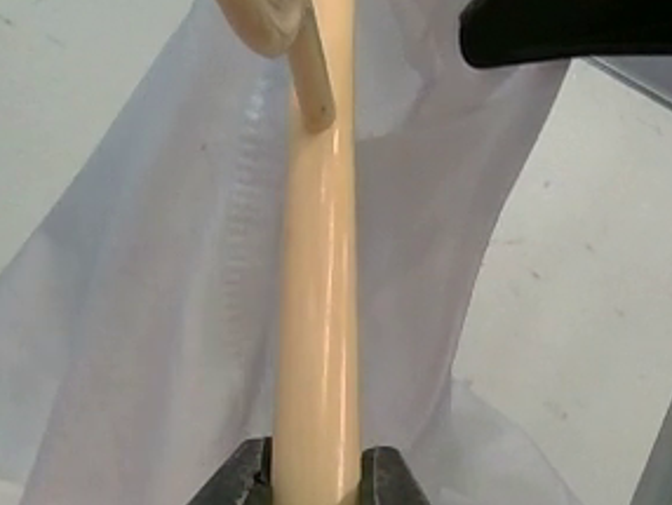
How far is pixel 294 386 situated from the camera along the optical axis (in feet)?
0.427

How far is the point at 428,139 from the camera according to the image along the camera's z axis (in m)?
0.253

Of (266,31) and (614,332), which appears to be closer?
(266,31)

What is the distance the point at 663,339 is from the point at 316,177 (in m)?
0.459

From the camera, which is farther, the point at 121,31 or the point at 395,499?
the point at 121,31

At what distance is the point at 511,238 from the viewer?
0.579m

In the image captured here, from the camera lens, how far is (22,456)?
0.373m

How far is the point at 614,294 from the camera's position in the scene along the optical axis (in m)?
0.571

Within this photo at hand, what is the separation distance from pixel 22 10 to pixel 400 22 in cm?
43.3

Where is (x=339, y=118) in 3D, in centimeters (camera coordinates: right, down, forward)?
(0.1, -2.2, 15.7)

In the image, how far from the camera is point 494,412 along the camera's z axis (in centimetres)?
48.9

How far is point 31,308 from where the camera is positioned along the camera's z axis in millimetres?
412

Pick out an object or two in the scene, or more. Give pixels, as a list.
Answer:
- hanger [316,261]

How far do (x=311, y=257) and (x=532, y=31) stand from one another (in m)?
0.113

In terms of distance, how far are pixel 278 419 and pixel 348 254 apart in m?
0.029

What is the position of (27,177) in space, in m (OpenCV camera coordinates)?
(-0.169, -0.040, 0.517)

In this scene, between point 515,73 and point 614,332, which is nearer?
point 515,73

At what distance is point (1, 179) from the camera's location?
511 millimetres
